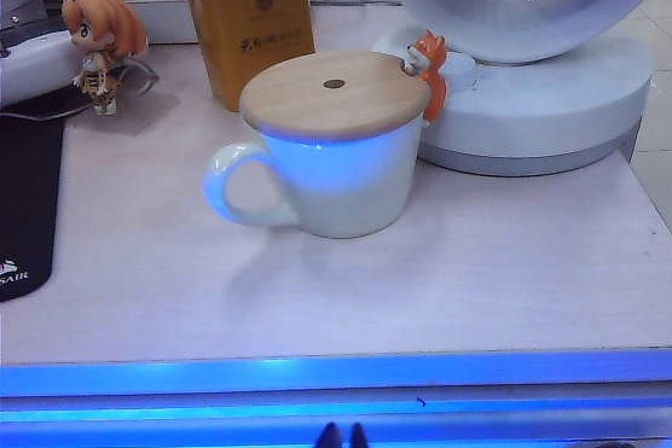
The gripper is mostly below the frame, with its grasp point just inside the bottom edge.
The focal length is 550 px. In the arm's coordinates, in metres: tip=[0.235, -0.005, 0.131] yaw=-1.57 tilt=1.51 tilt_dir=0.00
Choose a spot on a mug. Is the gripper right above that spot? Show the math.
Mug: pixel (345, 190)
Spot straight below the gripper: below the picture
Gap right in the picture ≈ -0.025 m
Gap up in the picture ≈ 0.189 m
Picture right, in the arm's axes = (cos(yaw), sin(yaw)) = (cos(-1.57), sin(-1.57)) = (0.001, -1.000)
Picture up, in the arm's axes = (-sin(yaw), cos(yaw)) = (1.000, 0.001)
Move = gap right × picture right + gap up × picture up = -0.025 × (0.001, -1.000) + 0.189 × (1.000, 0.001) = (0.189, 0.025) m
New position = tip + move = (0.235, -0.005) + (0.189, 0.025) = (0.424, 0.020) m
Distance to move = √(0.189² + 0.025²) = 0.191 m
Lined up (within 0.02 m)? 0.191 ≥ 0.02, so no
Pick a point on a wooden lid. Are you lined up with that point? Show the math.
Wooden lid: pixel (342, 94)
Spot straight below the gripper: below the picture
Gap right in the picture ≈ -0.024 m
Gap up in the picture ≈ 0.217 m
Picture right, in the arm's axes = (cos(yaw), sin(yaw)) = (cos(-1.57), sin(-1.57)) = (0.001, -1.000)
Picture up, in the arm's axes = (-sin(yaw), cos(yaw)) = (1.000, 0.001)
Move = gap right × picture right + gap up × picture up = -0.024 × (0.001, -1.000) + 0.217 × (1.000, 0.001) = (0.217, 0.024) m
New position = tip + move = (0.235, -0.005) + (0.217, 0.024) = (0.452, 0.019) m
Distance to move = √(0.217² + 0.024²) = 0.218 m
Lined up (within 0.02 m)? 0.218 ≥ 0.02, so no
